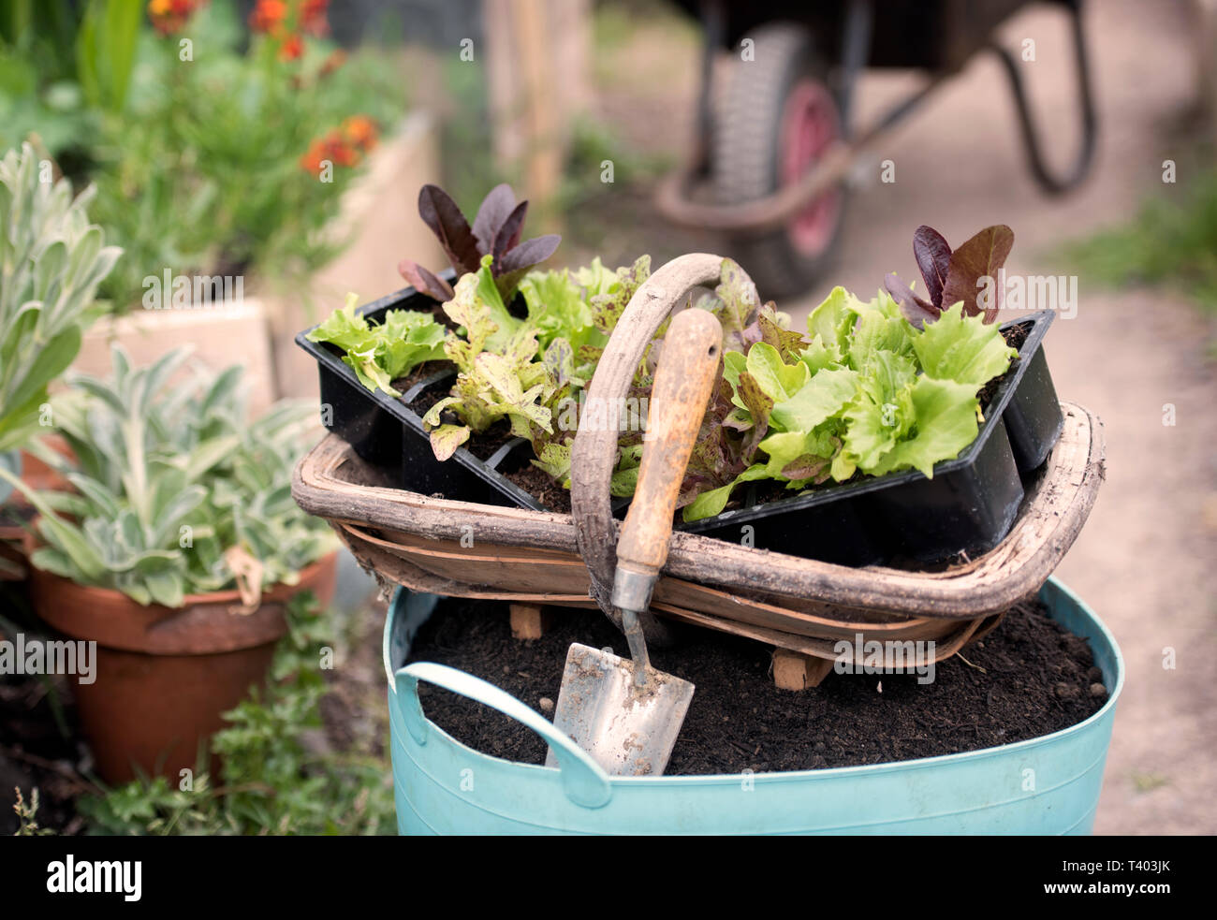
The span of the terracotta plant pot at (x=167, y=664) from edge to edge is 8.8 inches.
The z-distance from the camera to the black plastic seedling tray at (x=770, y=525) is 35.7 inches.
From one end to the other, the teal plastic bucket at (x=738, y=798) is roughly 14.8 inches.
